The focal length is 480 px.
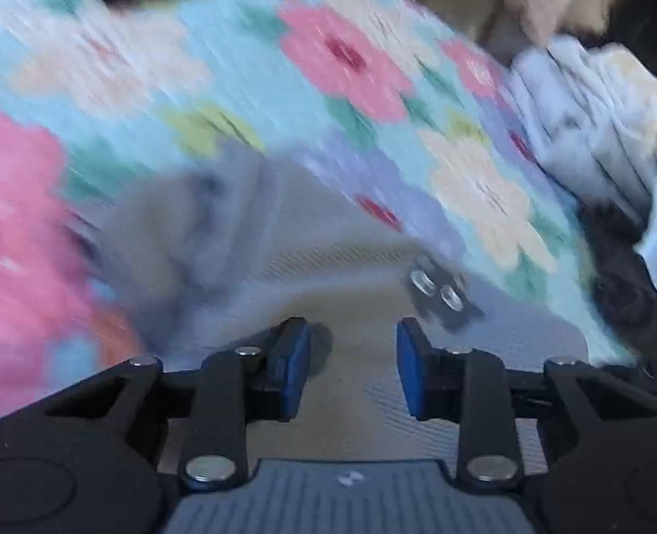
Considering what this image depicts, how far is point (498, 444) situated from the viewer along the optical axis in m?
0.067

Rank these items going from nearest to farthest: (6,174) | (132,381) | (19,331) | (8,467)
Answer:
(8,467) → (132,381) → (19,331) → (6,174)

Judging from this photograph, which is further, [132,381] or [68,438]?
[132,381]

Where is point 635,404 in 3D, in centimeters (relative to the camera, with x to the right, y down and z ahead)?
(5.8, 2.8, 7.5)

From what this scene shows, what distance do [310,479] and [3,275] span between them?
0.176 metres

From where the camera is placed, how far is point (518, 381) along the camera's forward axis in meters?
0.093

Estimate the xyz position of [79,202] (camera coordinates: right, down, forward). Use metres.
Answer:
(-0.122, -0.029, 0.212)

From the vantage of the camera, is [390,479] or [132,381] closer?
[390,479]

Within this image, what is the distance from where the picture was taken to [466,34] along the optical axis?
85.3cm

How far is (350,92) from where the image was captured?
393 mm

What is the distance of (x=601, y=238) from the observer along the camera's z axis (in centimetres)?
46.9

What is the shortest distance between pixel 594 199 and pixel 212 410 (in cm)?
58.2

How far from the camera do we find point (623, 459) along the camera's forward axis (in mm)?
59

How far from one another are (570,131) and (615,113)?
0.222ft

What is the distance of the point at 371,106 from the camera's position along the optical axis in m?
0.396

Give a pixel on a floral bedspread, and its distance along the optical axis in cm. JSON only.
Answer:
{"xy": [137, 79], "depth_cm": 27.7}

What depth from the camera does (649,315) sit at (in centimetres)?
37.2

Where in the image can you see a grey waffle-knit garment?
(342, 271)

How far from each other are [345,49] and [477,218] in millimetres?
208
